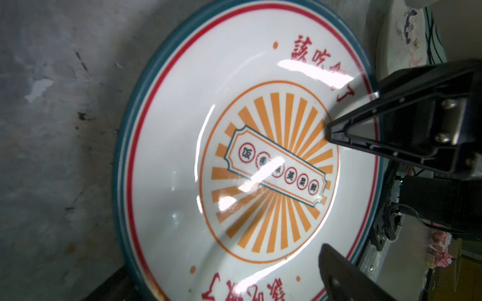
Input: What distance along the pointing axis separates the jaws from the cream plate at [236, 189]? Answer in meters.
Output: 0.027
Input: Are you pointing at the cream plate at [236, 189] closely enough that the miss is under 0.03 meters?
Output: Yes.
